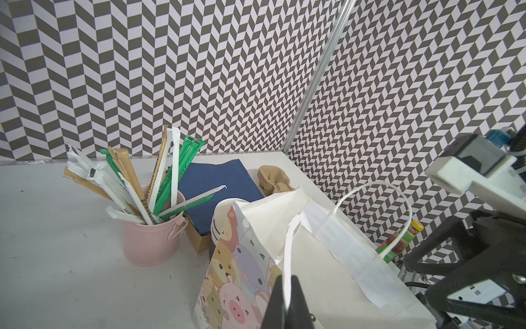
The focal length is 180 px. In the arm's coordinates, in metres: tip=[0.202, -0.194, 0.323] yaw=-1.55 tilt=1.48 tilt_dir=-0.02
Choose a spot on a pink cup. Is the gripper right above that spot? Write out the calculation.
Pink cup: at (150, 241)
Where the gripper would land: (278, 281)
Gap right in the picture ≈ -0.137 m
Gap up in the picture ≈ 0.160 m
Picture right, in the arm's axes = (cos(yaw), sin(yaw)) = (cos(-1.55), sin(-1.55)) = (0.021, -1.000)
Picture up, in the arm's axes = (-sin(yaw), cos(yaw)) = (1.000, 0.021)
Move = gap right × picture right + gap up × picture up = -0.137 × (0.021, -1.000) + 0.160 × (1.000, 0.021) = (0.157, 0.140) m
Target = tip + move = (0.202, -0.194) + (0.157, 0.140) = (0.359, -0.054) m
Length of the move = √(0.157² + 0.140²) = 0.210 m
Lined up (within 0.02 m)? 0.210 ≥ 0.02, so no
